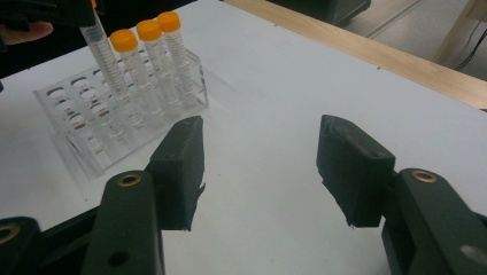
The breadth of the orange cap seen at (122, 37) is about 2 cm.
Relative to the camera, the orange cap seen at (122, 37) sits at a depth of 21 cm.
